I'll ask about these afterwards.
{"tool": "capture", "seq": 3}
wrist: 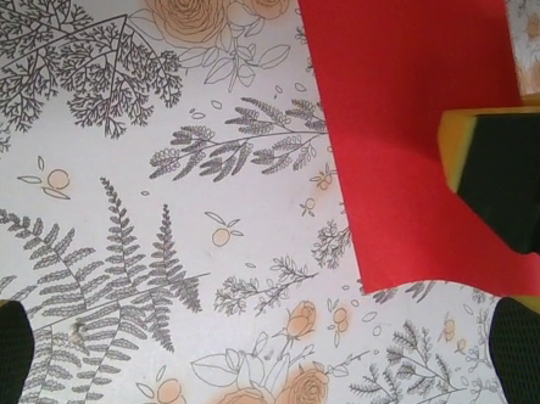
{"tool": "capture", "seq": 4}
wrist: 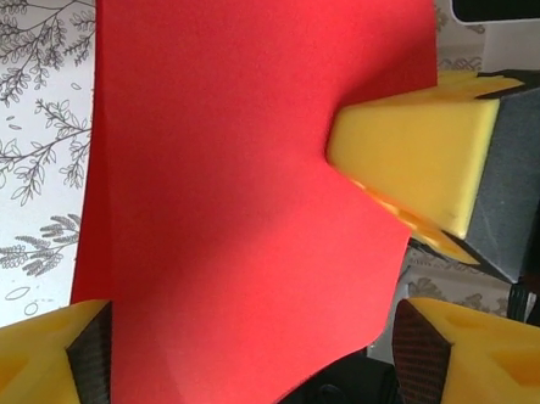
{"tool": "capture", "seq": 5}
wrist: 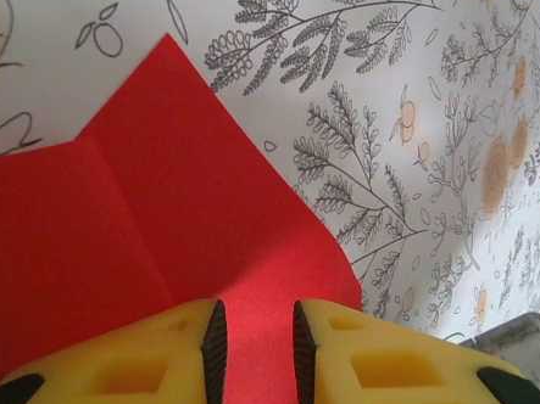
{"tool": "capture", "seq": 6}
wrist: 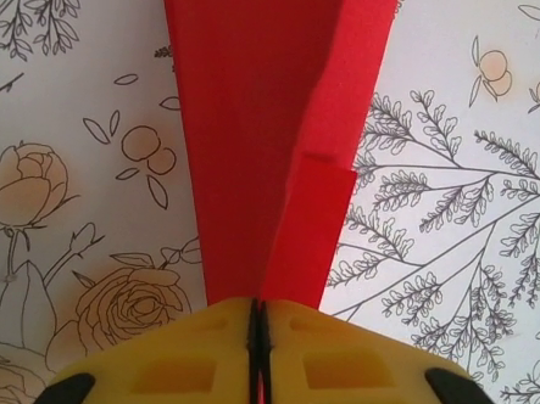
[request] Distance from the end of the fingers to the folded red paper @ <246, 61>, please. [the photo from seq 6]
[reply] About 5.7 centimeters
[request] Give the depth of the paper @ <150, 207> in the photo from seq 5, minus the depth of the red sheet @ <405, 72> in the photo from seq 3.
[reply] -15.1 centimeters
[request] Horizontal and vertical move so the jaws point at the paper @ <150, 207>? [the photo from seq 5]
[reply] Left 1.9 centimeters, up 2.5 centimeters
